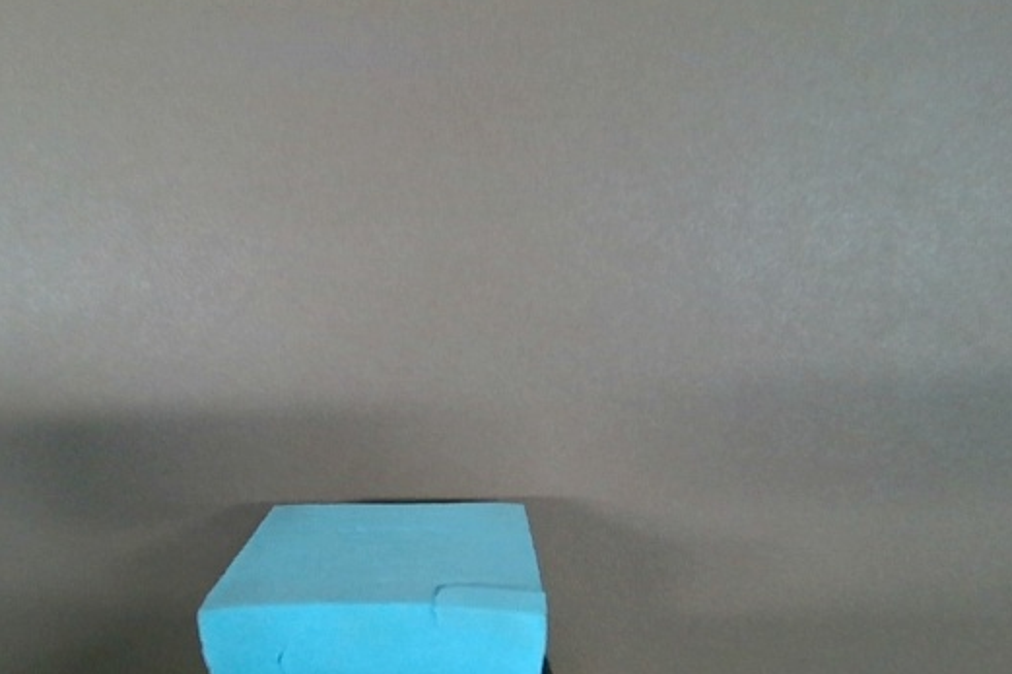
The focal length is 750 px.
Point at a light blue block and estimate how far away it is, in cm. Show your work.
Location: (356, 608)
Endpoints: (201, 609), (544, 609)
Span in pixels = 544 - 201 = 343 px
Actual span ≈ 5.6 cm
Depth = focal length · actual span / span in pixels = 750 · 5.6 / 343 = 12.2 cm
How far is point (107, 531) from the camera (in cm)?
21.8
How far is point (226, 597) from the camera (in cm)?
12.7
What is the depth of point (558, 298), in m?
0.199
